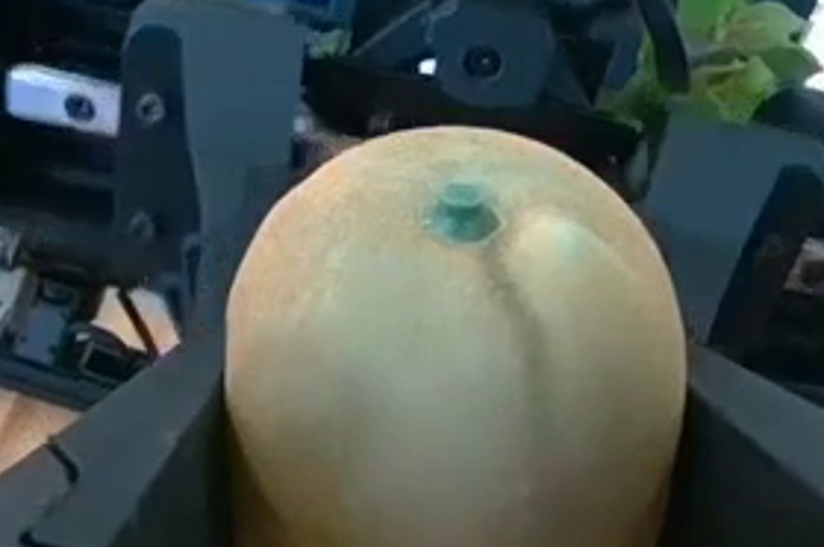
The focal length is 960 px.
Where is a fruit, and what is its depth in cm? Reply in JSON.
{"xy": [454, 354], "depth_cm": 8.0}
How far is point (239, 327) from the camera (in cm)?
9.0
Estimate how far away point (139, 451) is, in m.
0.074
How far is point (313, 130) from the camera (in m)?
0.177
